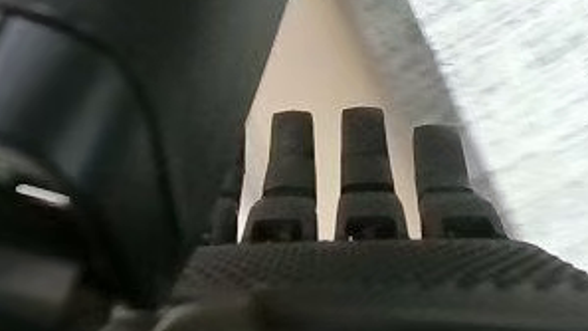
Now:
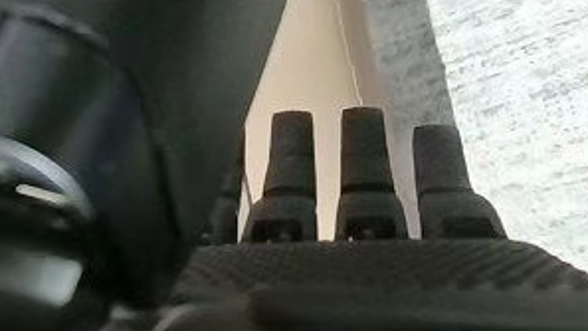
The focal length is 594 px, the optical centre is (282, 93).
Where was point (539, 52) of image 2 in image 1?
[525, 24]
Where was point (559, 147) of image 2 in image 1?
[562, 111]
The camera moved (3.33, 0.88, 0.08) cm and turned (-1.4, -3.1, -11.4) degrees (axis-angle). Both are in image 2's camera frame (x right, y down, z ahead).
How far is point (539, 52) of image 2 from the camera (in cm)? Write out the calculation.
Match in image 1: (525, 24)
Lens distortion: small
Corrected for the turn = (525, 24) rotated by (1.4, 3.1, 11.4) degrees = (574, 61)
Shift in x = 574 − 539 = 35 px
Pixels from centre = 574 − 282 = 292 px
Depth = (focal length × move right − pixels from centre × move ahead) / shift = (594 × 3.33 − 292 × 0.08) / 35 = (1978.02 − 23.36) / 35 = 1954.66 / 35 = 55.8 cm
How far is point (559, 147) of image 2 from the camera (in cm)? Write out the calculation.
Match in image 1: (562, 111)
Lens distortion: small
Corrected for the turn = (562, 111) rotated by (1.4, 3.1, 11.4) degrees = (594, 157)
Shift in x = 594 − 559 = 35 px
Pixels from centre = 594 − 282 = 312 px
Depth = (focal length × move right − pixels from centre × move ahead) / shift = (594 × 3.33 − 312 × 0.08) / 35 = (1978.02 − 24.96) / 35 = 1953.06 / 35 = 55.8 cm
